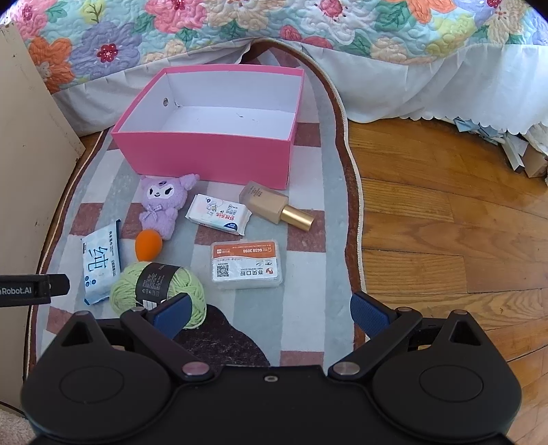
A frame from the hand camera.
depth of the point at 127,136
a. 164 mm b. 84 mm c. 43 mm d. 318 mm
d
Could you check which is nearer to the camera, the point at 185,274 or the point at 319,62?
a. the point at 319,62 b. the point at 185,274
b
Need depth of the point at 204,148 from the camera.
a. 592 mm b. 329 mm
b
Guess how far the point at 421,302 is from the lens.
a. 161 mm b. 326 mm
b
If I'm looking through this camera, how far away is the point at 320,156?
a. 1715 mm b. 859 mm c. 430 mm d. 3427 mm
c
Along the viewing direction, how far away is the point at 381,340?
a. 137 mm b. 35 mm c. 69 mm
c
